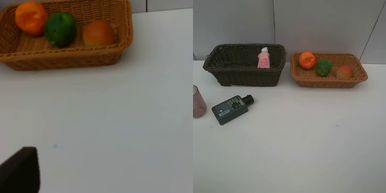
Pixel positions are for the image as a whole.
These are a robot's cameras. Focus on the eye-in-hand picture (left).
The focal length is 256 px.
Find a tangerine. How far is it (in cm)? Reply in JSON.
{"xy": [31, 16], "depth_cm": 56.2}
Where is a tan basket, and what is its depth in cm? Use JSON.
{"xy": [57, 58], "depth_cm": 48.3}
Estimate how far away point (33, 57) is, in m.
0.48
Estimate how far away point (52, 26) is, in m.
0.54
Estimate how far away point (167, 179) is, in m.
0.37
